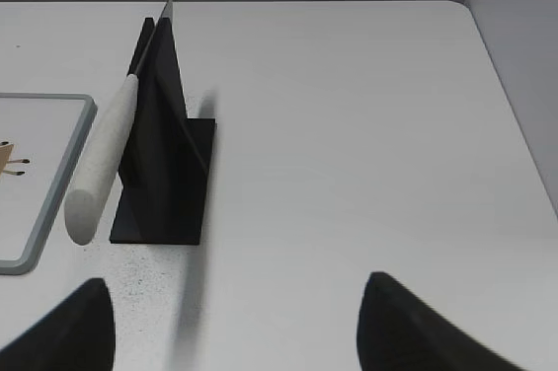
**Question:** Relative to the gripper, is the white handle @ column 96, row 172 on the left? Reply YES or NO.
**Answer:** YES

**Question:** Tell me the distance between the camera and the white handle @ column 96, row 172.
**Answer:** 266 millimetres

